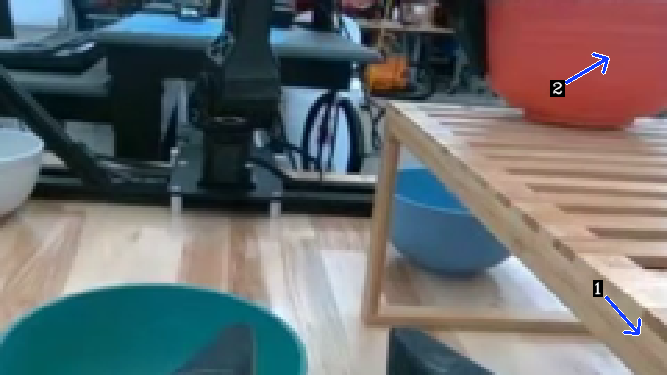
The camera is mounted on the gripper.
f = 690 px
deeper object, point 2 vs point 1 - point 2
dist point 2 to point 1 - 21.7 cm
